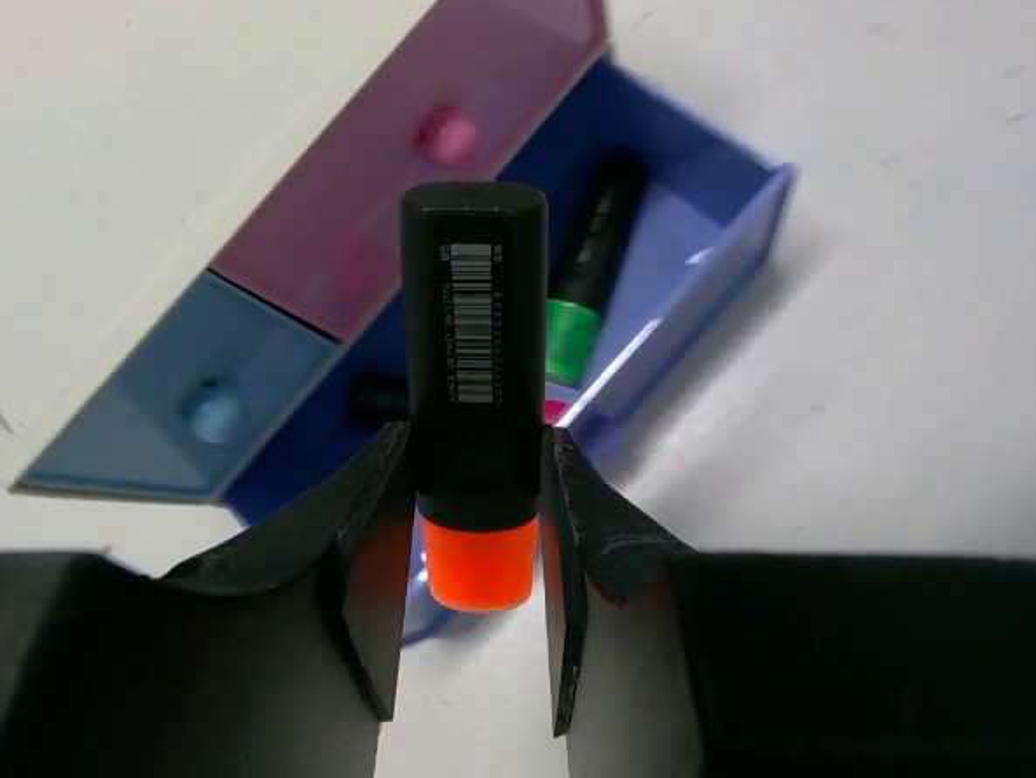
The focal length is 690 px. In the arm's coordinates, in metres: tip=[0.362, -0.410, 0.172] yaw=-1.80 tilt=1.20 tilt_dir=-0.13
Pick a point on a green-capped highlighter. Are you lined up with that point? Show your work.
Green-capped highlighter: at (580, 287)
Where the gripper would land if it went straight down: (479, 442)
Offset right in the picture ≈ 0.006 m
Offset up in the picture ≈ 0.093 m
Picture right, in the arm's axes = (cos(yaw), sin(yaw)) = (cos(-1.80), sin(-1.80)) = (-0.227, -0.974)
Picture up, in the arm's axes = (-sin(yaw), cos(yaw)) = (0.974, -0.227)
Move = offset right × picture right + offset up × picture up = 0.006 × (-0.227, -0.974) + 0.093 × (0.974, -0.227) = (0.089, -0.027) m
New position = tip + move = (0.362, -0.410) + (0.089, -0.027) = (0.451, -0.437) m
Length of the move = √(0.089² + (-0.027)²) = 0.093 m
Lined up (within 0.02 m)? 0.093 ≥ 0.02, so no
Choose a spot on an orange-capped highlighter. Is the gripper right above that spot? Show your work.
Orange-capped highlighter: at (472, 236)
Where the gripper would land if it went straight down: (479, 442)
Offset right in the picture ≈ 0.012 m
Offset up in the picture ≈ 0.025 m
Picture right, in the arm's axes = (cos(yaw), sin(yaw)) = (cos(-1.80), sin(-1.80)) = (-0.227, -0.974)
Picture up, in the arm's axes = (-sin(yaw), cos(yaw)) = (0.974, -0.227)
Move = offset right × picture right + offset up × picture up = 0.012 × (-0.227, -0.974) + 0.025 × (0.974, -0.227) = (0.022, -0.017) m
New position = tip + move = (0.362, -0.410) + (0.022, -0.017) = (0.384, -0.427) m
Length of the move = √(0.022² + (-0.017)²) = 0.028 m
Lined up (within 0.02 m)? 0.028 ≥ 0.02, so no
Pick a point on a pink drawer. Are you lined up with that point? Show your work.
Pink drawer: at (453, 104)
Where the gripper would land if it went straight down: (479, 442)
Offset right in the picture ≈ -0.018 m
Offset up in the picture ≈ 0.113 m
Picture right, in the arm's axes = (cos(yaw), sin(yaw)) = (cos(-1.80), sin(-1.80)) = (-0.227, -0.974)
Picture up, in the arm's axes = (-sin(yaw), cos(yaw)) = (0.974, -0.227)
Move = offset right × picture right + offset up × picture up = -0.018 × (-0.227, -0.974) + 0.113 × (0.974, -0.227) = (0.114, -0.008) m
New position = tip + move = (0.362, -0.410) + (0.114, -0.008) = (0.476, -0.418) m
Length of the move = √(0.114² + (-0.008)²) = 0.114 m
Lined up (within 0.02 m)? 0.114 ≥ 0.02, so no
